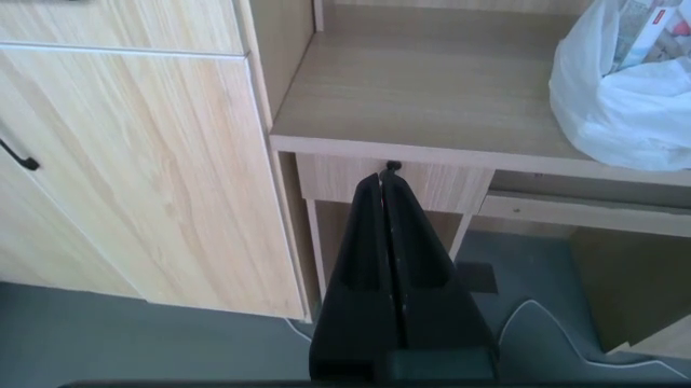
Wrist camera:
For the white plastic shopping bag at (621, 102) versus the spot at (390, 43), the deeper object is the spot at (390, 43).
